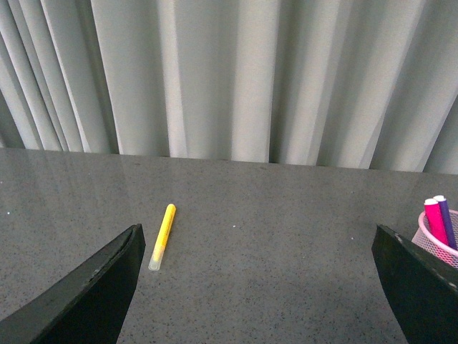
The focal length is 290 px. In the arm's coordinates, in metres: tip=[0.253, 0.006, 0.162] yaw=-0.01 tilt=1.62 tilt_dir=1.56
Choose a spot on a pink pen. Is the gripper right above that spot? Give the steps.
Pink pen: pixel (431, 204)
Where the gripper would land: below the picture
Offset right in the picture ≈ 0.251 m
Offset up in the picture ≈ 0.219 m
Picture right, in the arm's axes = (cos(yaw), sin(yaw)) = (cos(-0.01), sin(-0.01)) = (1.000, -0.010)
Picture up, in the arm's axes = (-sin(yaw), cos(yaw)) = (0.010, 1.000)
Move = offset right × picture right + offset up × picture up = 0.251 × (1.000, -0.010) + 0.219 × (0.010, 1.000) = (0.253, 0.216) m
Goal = tip + move = (0.253, 0.006) + (0.253, 0.216) = (0.506, 0.222) m
Length of the move = √(0.253² + 0.216²) = 0.333 m
Lined up (within 0.02 m)? 0.333 ≥ 0.02, so no
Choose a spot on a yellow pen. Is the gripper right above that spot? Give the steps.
Yellow pen: pixel (161, 243)
Where the gripper would land: below the picture
Offset right in the picture ≈ -0.102 m
Offset up in the picture ≈ 0.251 m
Picture right, in the arm's axes = (cos(yaw), sin(yaw)) = (cos(-0.01), sin(-0.01)) = (1.000, -0.010)
Picture up, in the arm's axes = (-sin(yaw), cos(yaw)) = (0.010, 1.000)
Move = offset right × picture right + offset up × picture up = -0.102 × (1.000, -0.010) + 0.251 × (0.010, 1.000) = (-0.099, 0.252) m
Goal = tip + move = (0.253, 0.006) + (-0.099, 0.252) = (0.154, 0.258) m
Length of the move = √((-0.099)² + 0.252²) = 0.271 m
Lined up (within 0.02 m)? 0.271 ≥ 0.02, so no
